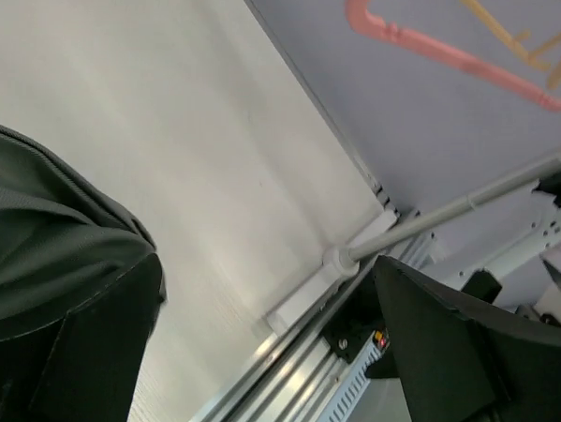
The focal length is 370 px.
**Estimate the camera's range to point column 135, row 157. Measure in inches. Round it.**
20in from the camera.

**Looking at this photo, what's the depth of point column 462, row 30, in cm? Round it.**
Approximately 63cm.

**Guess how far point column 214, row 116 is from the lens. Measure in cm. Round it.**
It's about 60cm away.

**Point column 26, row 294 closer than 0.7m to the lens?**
Yes.

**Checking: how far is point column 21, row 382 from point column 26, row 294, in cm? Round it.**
Close to 30cm.

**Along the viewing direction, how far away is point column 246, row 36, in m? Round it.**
Estimated at 0.73m.

